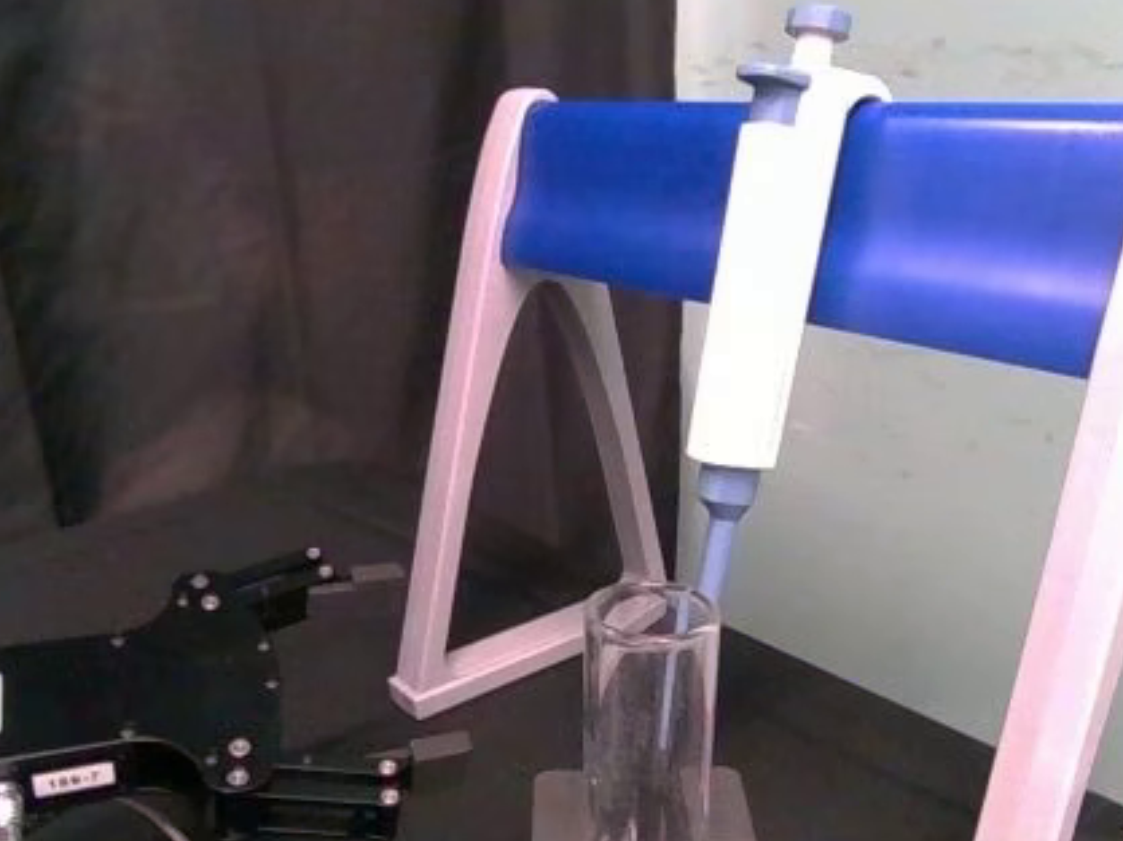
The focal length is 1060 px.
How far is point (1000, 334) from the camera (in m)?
0.281
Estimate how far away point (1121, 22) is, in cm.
61.5
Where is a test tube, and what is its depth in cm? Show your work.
Position in the image: (640, 616)
Edges: (590, 798), (708, 801)
Apparent size = √((708 − 590)² + (801 − 798)²) = 118 px
Actual size ≈ 1.6 cm
Distance = focal length × actual size ÷ apparent size = 1060 × 1.6 ÷ 118 = 14.4 cm
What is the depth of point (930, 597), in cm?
81.9
